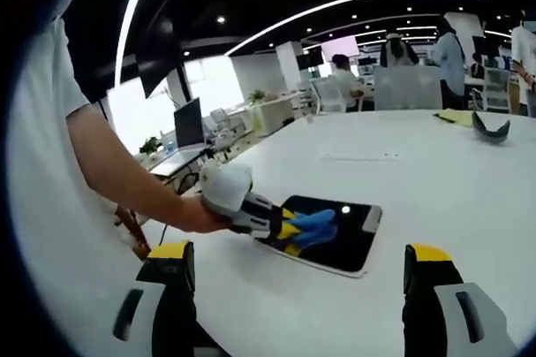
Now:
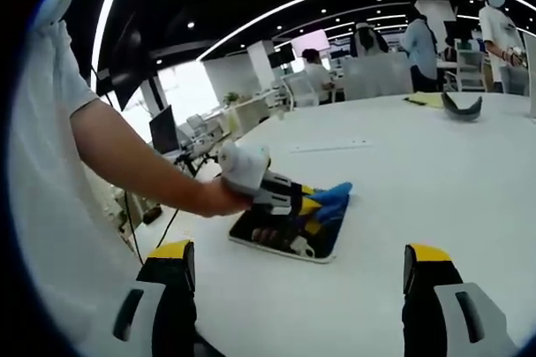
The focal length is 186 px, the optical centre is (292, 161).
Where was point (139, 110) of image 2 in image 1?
[164, 98]
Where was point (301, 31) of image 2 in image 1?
[331, 35]
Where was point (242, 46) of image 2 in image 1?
[271, 45]
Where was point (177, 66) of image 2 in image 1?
[204, 59]
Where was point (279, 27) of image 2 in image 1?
[309, 30]
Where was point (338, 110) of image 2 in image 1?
[365, 120]
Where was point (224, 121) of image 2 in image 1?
[248, 118]
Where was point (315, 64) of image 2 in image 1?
[344, 70]
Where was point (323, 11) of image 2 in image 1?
[354, 16]
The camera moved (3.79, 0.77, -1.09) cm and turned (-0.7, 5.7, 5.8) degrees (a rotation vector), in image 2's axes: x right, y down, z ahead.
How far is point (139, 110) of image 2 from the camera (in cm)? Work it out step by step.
Match in image 1: (164, 98)
Lens distortion: too large to triangulate
Estimated depth ~ 310.1 cm
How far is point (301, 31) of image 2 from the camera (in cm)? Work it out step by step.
Match in image 1: (331, 35)
Lens distortion: too large to triangulate
Estimated depth ~ 547.5 cm
